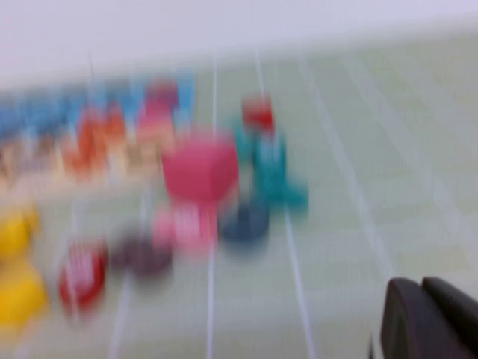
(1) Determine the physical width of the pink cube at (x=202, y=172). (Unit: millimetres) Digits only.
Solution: 55
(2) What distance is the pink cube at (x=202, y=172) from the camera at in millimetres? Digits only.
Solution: 296
